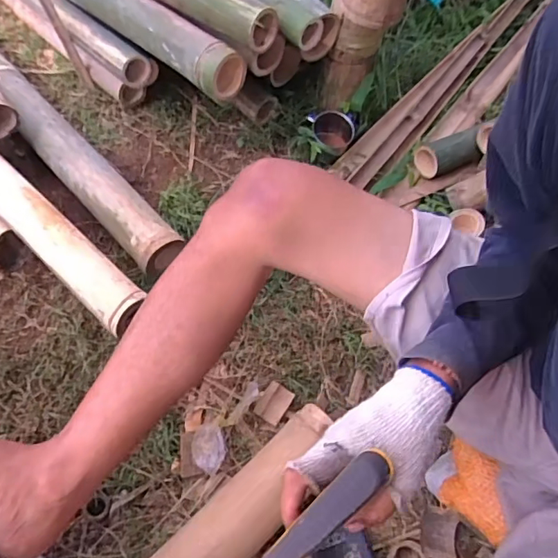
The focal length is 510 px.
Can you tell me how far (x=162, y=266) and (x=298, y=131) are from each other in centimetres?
37.2

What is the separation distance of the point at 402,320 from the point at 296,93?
1.852ft

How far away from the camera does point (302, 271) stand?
547mm

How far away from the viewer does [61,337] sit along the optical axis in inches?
30.85

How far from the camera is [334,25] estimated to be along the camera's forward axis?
0.830 metres

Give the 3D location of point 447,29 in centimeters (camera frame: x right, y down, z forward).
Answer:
(39.0, -57.7, 119.1)

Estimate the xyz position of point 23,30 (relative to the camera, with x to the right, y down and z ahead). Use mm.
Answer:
(-542, -528, 1095)

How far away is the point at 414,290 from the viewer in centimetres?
53.6

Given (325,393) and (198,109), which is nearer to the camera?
(325,393)

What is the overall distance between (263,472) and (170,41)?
2.092 feet

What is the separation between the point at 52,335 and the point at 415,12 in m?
1.011

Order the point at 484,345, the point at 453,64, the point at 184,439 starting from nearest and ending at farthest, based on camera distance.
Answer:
the point at 484,345, the point at 184,439, the point at 453,64

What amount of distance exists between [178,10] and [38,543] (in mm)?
737

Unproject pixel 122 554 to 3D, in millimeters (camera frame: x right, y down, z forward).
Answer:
(-212, 373, 697)

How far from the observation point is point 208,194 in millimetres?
918

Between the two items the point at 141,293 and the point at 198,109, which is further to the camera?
the point at 198,109

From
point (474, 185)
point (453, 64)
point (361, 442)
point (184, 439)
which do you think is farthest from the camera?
point (453, 64)

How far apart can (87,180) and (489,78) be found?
2.844 ft

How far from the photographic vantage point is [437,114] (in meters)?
1.066

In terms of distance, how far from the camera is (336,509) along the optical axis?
36.9 cm

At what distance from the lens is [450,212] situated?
3.060 feet

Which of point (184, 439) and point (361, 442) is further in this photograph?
point (184, 439)

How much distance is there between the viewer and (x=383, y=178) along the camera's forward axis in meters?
0.955
